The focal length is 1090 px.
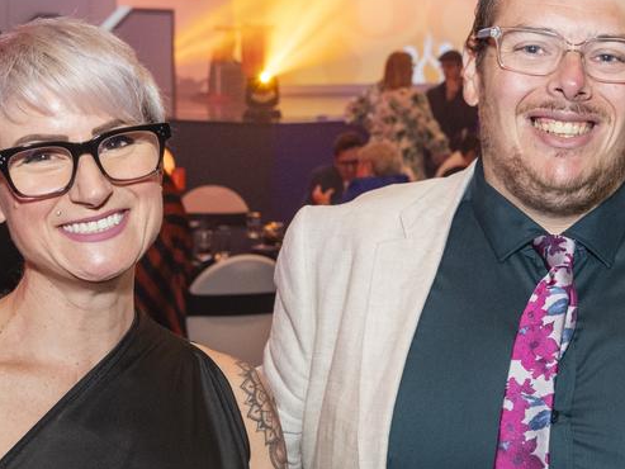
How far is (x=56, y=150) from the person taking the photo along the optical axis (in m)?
1.45

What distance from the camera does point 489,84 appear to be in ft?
5.48

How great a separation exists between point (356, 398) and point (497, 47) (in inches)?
22.7

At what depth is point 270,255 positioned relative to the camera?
17.5 ft

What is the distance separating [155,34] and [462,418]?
7.24m

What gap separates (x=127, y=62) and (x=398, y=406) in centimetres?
63

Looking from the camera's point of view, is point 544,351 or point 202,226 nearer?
point 544,351

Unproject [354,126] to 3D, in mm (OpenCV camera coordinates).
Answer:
(267, -681, 6870)

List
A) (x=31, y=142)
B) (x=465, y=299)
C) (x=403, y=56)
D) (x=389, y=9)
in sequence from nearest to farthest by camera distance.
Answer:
(x=31, y=142)
(x=465, y=299)
(x=403, y=56)
(x=389, y=9)

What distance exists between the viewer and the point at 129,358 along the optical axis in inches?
62.1

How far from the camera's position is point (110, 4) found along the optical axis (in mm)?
8778

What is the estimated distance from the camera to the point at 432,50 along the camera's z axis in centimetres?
1153

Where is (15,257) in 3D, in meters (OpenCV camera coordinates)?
(-0.70, 0.05, 2.80)

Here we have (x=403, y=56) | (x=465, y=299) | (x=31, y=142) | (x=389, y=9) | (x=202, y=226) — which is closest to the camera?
(x=31, y=142)

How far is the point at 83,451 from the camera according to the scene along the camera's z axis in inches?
58.8

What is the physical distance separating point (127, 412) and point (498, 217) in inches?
24.5

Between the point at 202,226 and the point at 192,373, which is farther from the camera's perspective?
the point at 202,226

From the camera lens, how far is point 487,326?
1.66 metres

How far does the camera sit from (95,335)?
156 centimetres

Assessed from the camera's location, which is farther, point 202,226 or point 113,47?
point 202,226

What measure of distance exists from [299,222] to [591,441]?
23.5 inches

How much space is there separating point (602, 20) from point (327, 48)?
30.8 feet

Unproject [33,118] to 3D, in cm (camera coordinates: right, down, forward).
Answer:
(-35, -15, 145)
